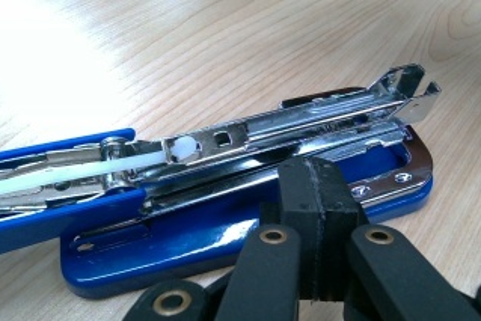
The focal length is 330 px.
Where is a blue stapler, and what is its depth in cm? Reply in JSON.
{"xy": [147, 204], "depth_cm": 9.7}
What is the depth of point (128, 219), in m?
0.096
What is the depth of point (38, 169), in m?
0.091
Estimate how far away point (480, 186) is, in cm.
13.7
